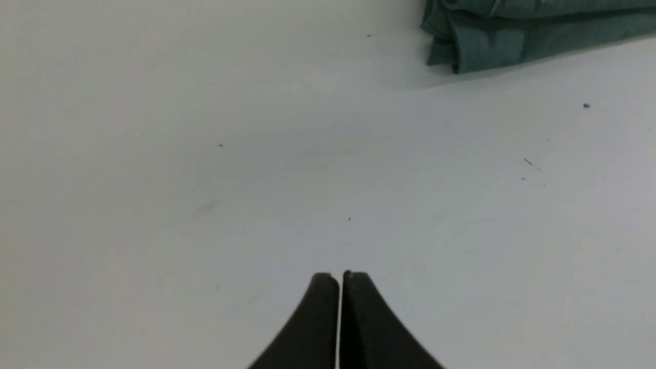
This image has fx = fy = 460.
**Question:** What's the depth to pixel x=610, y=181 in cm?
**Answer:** 31.8 centimetres

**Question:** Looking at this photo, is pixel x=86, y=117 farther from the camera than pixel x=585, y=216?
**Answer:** Yes

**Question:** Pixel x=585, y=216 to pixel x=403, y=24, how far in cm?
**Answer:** 19.8 centimetres

